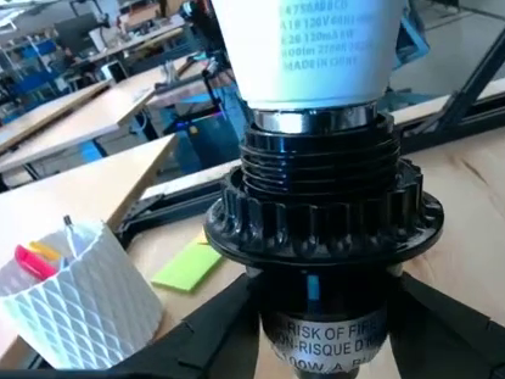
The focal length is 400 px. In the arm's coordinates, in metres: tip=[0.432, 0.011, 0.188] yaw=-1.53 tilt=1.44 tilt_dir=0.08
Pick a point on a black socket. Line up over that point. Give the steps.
Black socket: pixel (320, 230)
Going straight down, the gripper lands at: (328, 290)
Gap right in the picture ≈ 0.005 m (measured in the arm's xy plane; from this camera angle, the point appears left of the landing spot)
Gap up in the picture ≈ -0.019 m (measured in the arm's xy plane; from this camera angle, the point appears above the landing spot)
Picture right, in the arm's axes = (cos(yaw), sin(yaw)) = (cos(-1.53), sin(-1.53)) = (0.041, -0.999)
Picture up, in the arm's axes = (-sin(yaw), cos(yaw)) = (0.999, 0.041)
Move = gap right · picture right + gap up · picture up = 0.005 · (0.041, -0.999) + (-0.019) · (0.999, 0.041) = (-0.019, -0.006) m
Goal = tip + move = (0.432, 0.011) + (-0.019, -0.006) = (0.413, 0.005) m
Distance to move = √((-0.019)² + (-0.006)²) = 0.01992 m
Lined up before moving (within 0.02 m)? 0.01992 < 0.02, so yes
